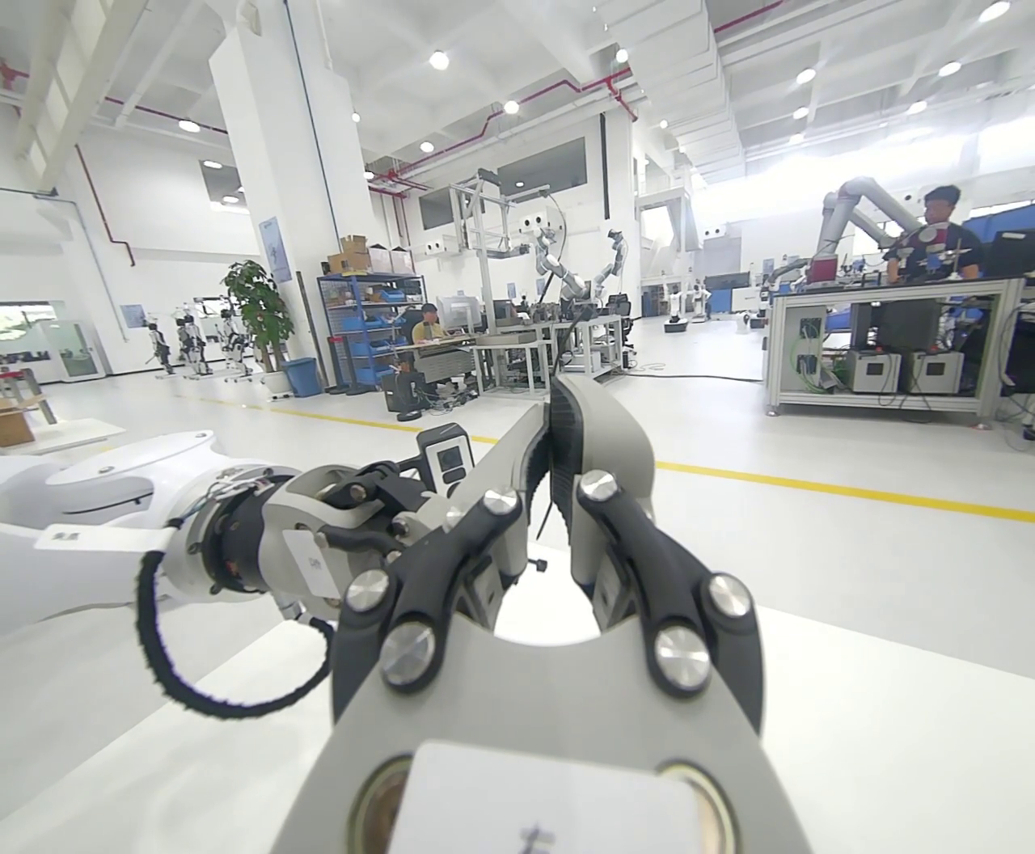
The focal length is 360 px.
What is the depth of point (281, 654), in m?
0.415
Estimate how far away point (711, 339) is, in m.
5.854
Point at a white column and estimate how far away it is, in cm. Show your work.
Location: (293, 132)
Edges: (244, 191), (363, 160)
Size in pixels = √((363 - 244)² + (191 - 160)²) = 123 px
Real size ≈ 129.2 cm
Depth = focal length × real size / size in pixels = 360 × 129.2 / 123 = 378.1 cm
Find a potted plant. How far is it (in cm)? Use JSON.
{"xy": [249, 285], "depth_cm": 408.8}
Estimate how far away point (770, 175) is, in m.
6.040
